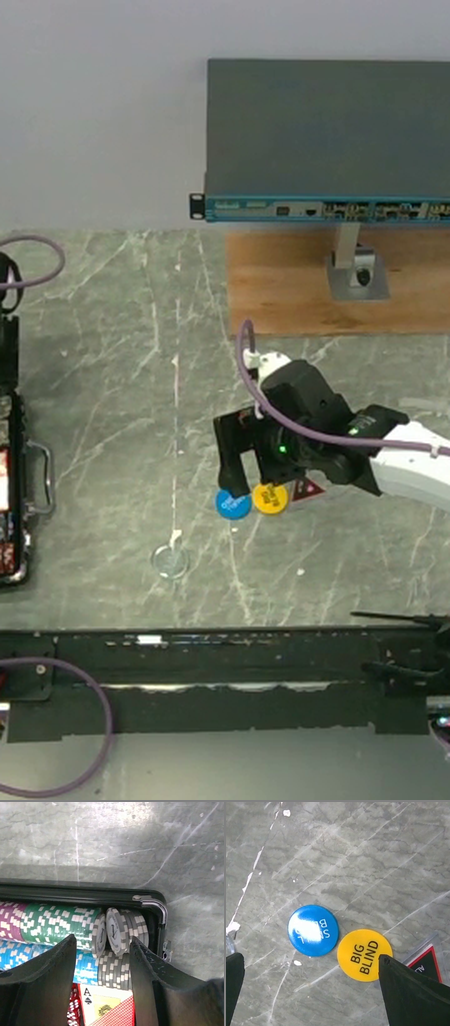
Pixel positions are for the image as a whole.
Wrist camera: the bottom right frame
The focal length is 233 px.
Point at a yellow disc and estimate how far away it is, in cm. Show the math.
Position in the image: (365, 954)
Edge pixels: (348, 976), (377, 932)
Span in the image = √((377 − 348)² + (976 − 932)²) = 53 px
True span ≈ 5.0 cm
Depth = focal length × true span ÷ span in the image = 233 × 5.0 ÷ 53 = 22.0 cm
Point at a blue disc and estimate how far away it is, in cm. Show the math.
Position in the image: (313, 930)
Edge pixels: (287, 930), (339, 930)
Span in the image = 339 − 287 = 52 px
True span ≈ 5.0 cm
Depth = focal length × true span ÷ span in the image = 233 × 5.0 ÷ 52 = 22.4 cm
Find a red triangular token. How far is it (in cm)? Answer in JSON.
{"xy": [425, 962], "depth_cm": 19.4}
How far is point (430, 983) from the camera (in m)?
0.094
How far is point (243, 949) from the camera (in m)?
0.253
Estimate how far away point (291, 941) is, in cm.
22.9
